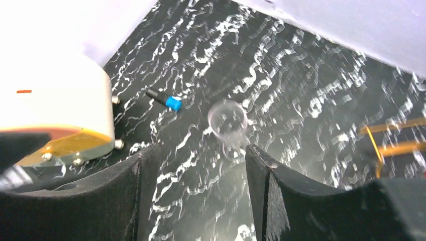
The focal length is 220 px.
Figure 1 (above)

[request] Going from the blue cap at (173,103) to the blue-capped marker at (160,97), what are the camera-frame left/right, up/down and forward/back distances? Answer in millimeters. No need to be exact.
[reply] Left 36 millimeters, up 15 millimeters, forward 14 millimeters
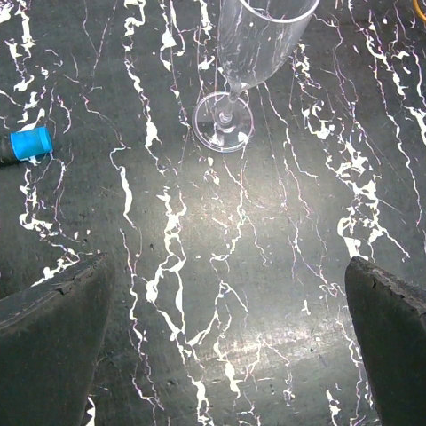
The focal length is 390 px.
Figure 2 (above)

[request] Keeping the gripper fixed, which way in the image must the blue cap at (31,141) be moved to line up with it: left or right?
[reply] Right
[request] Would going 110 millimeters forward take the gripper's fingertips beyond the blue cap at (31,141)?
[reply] No
